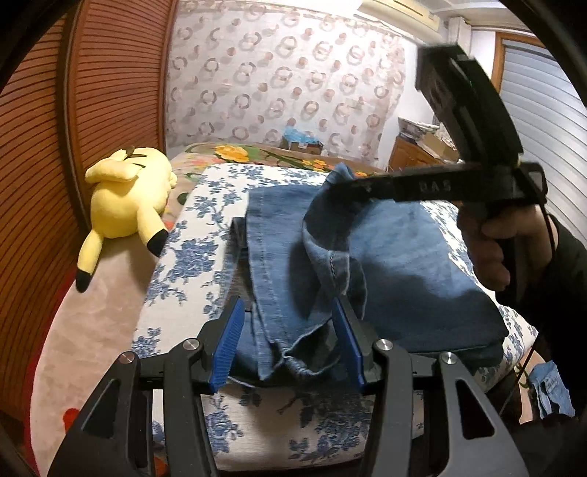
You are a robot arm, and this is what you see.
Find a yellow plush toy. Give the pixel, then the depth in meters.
(x=128, y=195), 0.4 m
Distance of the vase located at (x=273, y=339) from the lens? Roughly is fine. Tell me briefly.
There isn't a vase in this view.
